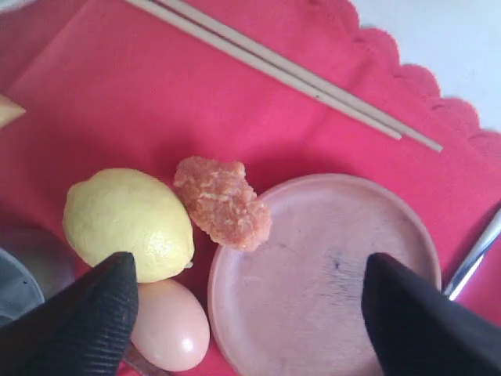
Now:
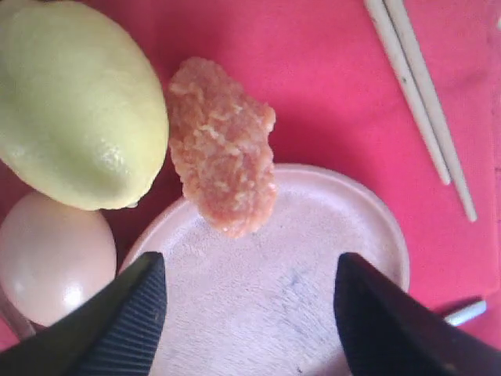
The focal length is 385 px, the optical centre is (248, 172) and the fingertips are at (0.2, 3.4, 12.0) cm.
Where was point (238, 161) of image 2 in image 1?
[230, 202]
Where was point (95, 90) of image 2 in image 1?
[129, 208]
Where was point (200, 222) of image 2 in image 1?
[241, 256]
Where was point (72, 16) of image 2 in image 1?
[103, 178]
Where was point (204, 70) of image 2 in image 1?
[189, 164]
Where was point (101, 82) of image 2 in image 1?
[130, 202]
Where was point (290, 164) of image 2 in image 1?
[274, 187]
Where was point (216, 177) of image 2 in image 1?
[223, 219]
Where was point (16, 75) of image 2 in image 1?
[89, 222]
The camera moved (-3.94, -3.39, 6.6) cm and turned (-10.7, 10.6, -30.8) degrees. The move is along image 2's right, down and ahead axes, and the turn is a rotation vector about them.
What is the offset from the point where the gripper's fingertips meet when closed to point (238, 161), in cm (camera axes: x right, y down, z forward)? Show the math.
In image 1: (230, 202)
Lens distortion: small
Corrected for the turn = (230, 202) rotated by (10.7, -10.6, 30.8) degrees = (166, 100)
Parallax in x = 166 − 238 = -72 px
Pixels from centre = 166 − 248 = -82 px
Depth = (focal length × move right − pixels from centre × move ahead) / parallax = (385 × (-3.94) − (-82) × 6.6) / (-72) = (-1516.9 − (-541.2)) / (-72) = -975.7 / (-72) = 13.6 cm
Right of the camera = (x − centre x) × depth / focal length = (238 − 248) × 13.6 / 385 = -0.4 cm
Down from the camera = (y − centre y) × depth / focal length = (161 − 172) × 13.6 / 385 = -0.4 cm
Offset = (right, down, depth) − fingertips = (-0.4, -0.4, 13.6) − (0.2, 3.4, 12.0) = (-0.6, -3.8, 1.6) cm
Between the fingers? no
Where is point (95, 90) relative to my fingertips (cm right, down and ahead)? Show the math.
In image 1: (129, 208)
Lens distortion: small
Corrected for the turn = (129, 208) rotated by (10.7, -10.6, 30.8) degrees = (64, 46)
Parallax in y = 46 − 90 = -44 px
Pixels from centre = 46 − 172 = -126 px
Depth = (focal length × move down − pixels from centre × move ahead) / parallax = (385 × (-3.39) − (-126) × 6.6) / (-44) = (-1305.15 − (-831.6)) / (-44) = -473.55 / (-44) = 10.8 cm
Right of the camera = (x − centre x) × depth / focal length = (95 − 248) × 10.8 / 385 = -4.3 cm
Down from the camera = (y − centre y) × depth / focal length = (90 − 172) × 10.8 / 385 = -2.3 cm
Offset = (right, down, depth) − fingertips = (-4.3, -2.3, 10.8) − (0.2, 3.4, 12.0) = (-4.5, -5.7, -1.2) cm
Between the fingers? no
